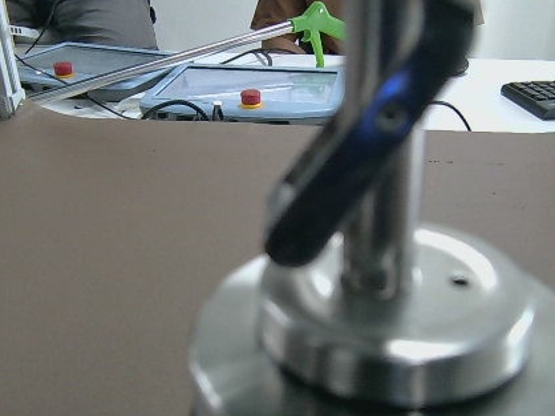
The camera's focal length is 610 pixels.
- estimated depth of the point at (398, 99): 0.11 m
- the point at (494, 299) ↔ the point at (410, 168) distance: 0.03 m
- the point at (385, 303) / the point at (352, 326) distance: 0.01 m
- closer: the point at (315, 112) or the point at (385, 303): the point at (385, 303)
